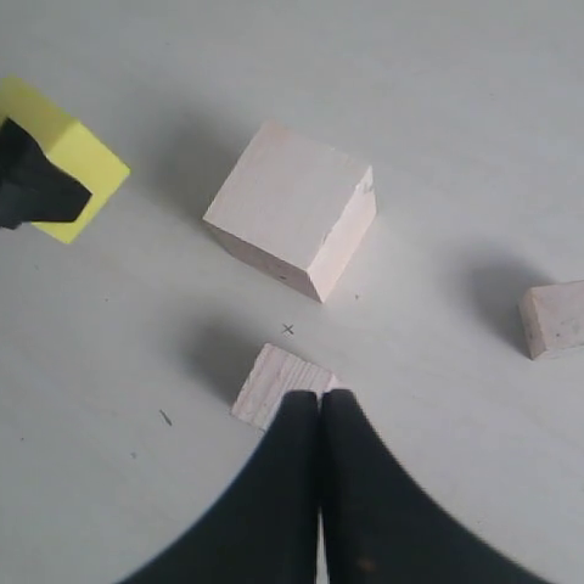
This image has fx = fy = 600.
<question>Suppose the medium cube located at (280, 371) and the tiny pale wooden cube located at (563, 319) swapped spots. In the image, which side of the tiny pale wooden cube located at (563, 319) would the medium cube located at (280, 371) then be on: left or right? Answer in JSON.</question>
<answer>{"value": "right"}</answer>
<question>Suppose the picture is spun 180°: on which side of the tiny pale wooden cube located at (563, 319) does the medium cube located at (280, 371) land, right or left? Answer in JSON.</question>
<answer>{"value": "right"}</answer>
